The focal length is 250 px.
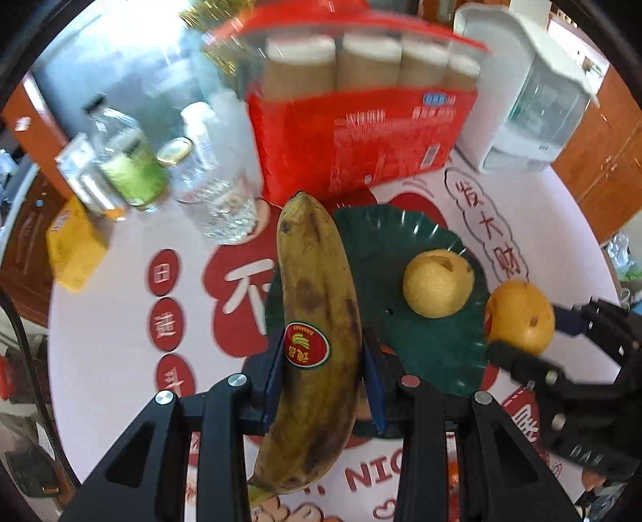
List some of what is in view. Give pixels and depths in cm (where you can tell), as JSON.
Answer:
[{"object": "yellow pear", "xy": [437, 281], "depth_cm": 19.2}, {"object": "white dispenser", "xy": [530, 96]}, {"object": "dark green plate", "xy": [385, 249], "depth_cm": 26.1}, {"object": "orange", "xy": [518, 317], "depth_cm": 10.2}, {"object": "yellow box", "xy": [72, 249]}, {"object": "spotted brown-yellow banana", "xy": [317, 321], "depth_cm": 9.6}]

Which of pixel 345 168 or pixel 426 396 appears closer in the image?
pixel 426 396

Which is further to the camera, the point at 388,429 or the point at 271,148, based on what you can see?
the point at 271,148

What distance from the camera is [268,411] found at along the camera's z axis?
2.75 inches

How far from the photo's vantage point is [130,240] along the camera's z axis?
0.281 meters

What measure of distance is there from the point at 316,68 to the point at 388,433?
0.722 ft

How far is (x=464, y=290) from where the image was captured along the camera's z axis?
195 millimetres

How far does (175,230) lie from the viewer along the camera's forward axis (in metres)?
0.285

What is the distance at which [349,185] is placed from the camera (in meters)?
0.279

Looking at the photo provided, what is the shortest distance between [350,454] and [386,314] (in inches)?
5.76

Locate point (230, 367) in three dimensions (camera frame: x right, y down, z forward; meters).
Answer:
(-0.089, 0.094, 0.222)

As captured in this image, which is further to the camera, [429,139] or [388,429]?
[429,139]

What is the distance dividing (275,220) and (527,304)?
10.43 inches

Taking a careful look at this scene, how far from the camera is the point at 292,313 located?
0.339 feet

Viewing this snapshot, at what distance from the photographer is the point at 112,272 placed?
26.1 cm

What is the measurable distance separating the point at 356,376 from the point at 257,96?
204 millimetres

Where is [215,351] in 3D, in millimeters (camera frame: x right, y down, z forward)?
(-106, 81, 228)

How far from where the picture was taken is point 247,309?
0.246 m
